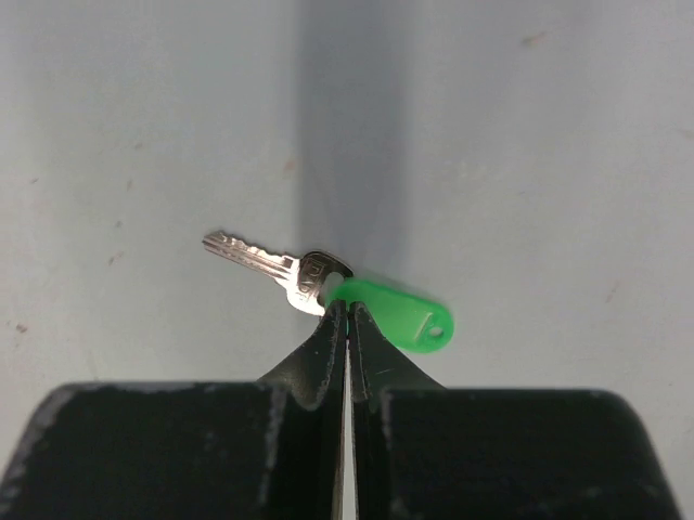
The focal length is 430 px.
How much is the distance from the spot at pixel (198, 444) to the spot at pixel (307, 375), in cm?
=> 5.3
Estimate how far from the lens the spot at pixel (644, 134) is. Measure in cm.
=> 12.4
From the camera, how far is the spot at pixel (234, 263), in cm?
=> 15.2
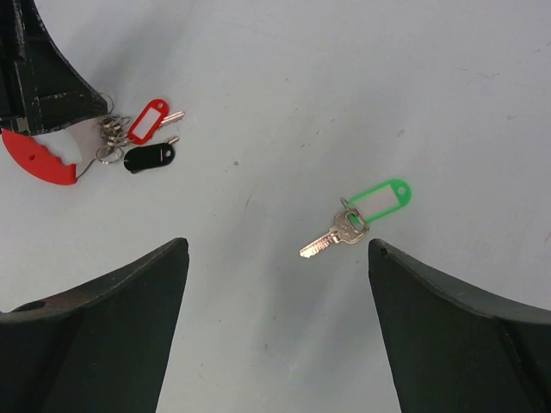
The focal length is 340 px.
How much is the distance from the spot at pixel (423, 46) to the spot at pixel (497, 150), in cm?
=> 10.6
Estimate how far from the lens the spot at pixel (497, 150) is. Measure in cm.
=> 23.9
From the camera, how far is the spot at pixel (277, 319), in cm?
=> 24.0
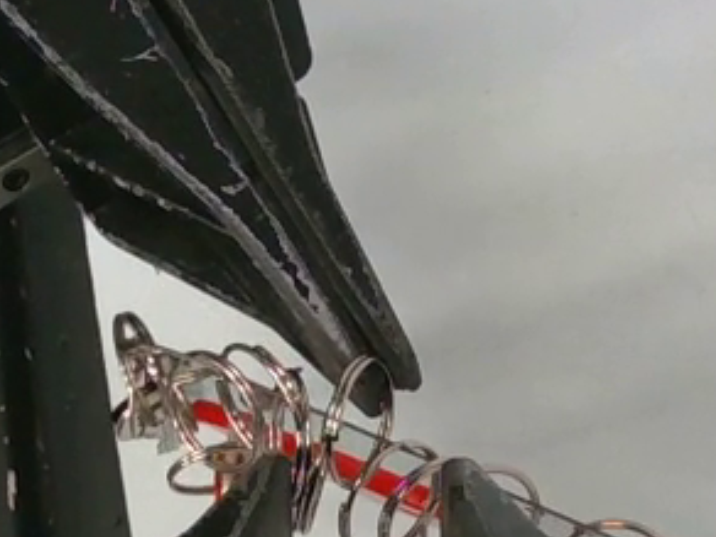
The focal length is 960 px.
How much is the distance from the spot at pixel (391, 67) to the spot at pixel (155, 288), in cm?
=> 13.3
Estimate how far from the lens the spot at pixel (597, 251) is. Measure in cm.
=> 35.1
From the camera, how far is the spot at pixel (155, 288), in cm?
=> 38.5
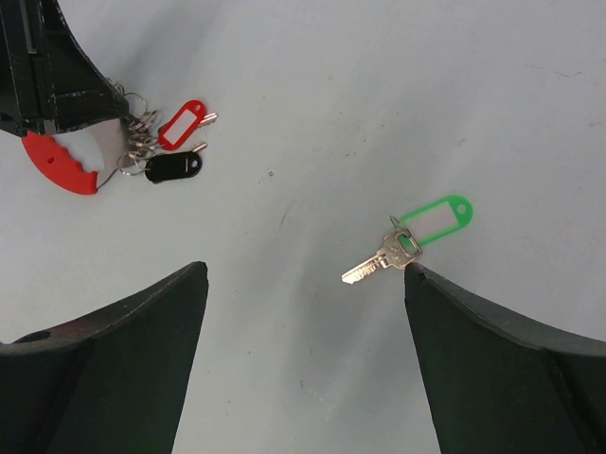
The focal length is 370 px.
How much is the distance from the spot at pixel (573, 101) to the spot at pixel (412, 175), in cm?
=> 11.1
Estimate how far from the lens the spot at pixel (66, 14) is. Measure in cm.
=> 37.9
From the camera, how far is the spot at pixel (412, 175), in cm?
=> 24.7
